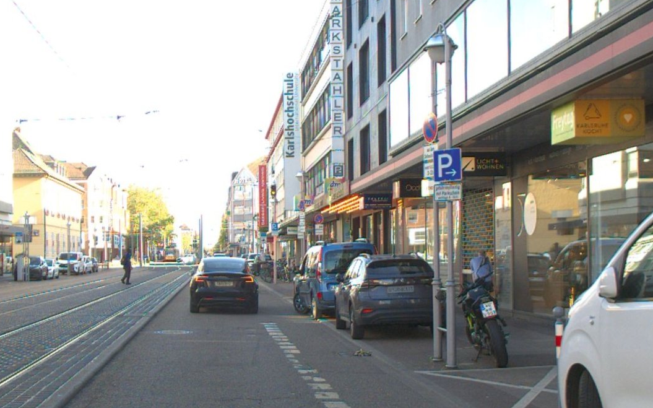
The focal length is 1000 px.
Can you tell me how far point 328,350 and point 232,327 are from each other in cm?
557

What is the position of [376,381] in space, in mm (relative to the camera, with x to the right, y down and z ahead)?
(618, 2118, 12540)

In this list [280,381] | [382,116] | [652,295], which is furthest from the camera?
[382,116]

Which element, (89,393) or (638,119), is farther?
(638,119)

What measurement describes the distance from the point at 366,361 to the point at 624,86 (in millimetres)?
5271

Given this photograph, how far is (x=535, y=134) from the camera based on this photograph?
740 inches

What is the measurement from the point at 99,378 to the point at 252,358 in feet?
11.0

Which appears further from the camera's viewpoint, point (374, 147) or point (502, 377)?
point (374, 147)

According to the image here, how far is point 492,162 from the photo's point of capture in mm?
21549

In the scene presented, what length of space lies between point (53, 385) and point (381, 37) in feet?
98.8

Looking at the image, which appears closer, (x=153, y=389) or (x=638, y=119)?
(x=153, y=389)

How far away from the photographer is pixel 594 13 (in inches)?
636

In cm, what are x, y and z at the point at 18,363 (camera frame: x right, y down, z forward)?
(-430, 211, 1361)

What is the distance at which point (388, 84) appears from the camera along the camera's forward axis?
33.5 metres

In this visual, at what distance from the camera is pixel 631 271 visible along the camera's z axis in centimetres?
711

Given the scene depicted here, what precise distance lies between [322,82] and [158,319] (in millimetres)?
39749

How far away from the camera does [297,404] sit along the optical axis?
34.2 feet

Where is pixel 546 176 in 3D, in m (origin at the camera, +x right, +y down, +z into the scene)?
(4.71, -0.56, 21.98)

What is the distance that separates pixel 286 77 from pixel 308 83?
5322mm

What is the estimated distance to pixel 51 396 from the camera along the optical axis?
10.2 metres

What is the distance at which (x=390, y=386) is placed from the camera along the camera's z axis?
40.0 ft

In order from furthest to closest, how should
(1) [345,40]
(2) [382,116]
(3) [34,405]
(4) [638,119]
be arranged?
(1) [345,40] > (2) [382,116] > (4) [638,119] > (3) [34,405]

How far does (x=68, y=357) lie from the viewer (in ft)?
47.4
